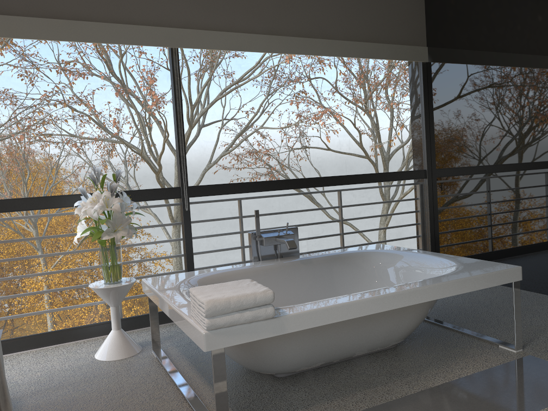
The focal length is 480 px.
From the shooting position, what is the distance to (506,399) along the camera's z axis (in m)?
2.30

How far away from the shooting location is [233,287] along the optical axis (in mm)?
2212

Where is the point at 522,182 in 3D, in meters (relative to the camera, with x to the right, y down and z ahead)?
(2.10, -0.20, 4.09)

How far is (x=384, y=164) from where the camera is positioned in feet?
65.0

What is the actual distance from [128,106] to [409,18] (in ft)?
40.4

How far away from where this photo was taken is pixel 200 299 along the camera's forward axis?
6.78ft

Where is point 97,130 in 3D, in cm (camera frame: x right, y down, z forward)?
(-193, -82, 526)

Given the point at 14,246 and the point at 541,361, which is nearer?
the point at 541,361

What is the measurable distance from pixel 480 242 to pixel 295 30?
2603 mm

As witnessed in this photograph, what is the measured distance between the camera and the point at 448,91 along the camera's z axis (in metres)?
4.72

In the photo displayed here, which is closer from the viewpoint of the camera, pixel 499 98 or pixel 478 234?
pixel 499 98

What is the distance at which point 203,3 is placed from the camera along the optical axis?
153 inches

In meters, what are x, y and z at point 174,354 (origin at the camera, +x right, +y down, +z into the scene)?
(-0.66, 0.98, 3.18)

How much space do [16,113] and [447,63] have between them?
3313cm

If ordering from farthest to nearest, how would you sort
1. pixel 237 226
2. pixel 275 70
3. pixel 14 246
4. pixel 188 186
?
pixel 14 246, pixel 275 70, pixel 237 226, pixel 188 186

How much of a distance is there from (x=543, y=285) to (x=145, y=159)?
12.6m

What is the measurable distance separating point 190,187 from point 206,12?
4.70 ft

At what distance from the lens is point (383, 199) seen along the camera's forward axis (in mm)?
19364

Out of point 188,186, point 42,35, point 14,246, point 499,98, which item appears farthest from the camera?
point 14,246

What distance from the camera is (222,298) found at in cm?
203

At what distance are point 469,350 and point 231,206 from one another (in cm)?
325

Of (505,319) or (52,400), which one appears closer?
(52,400)

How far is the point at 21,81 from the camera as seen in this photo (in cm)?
526
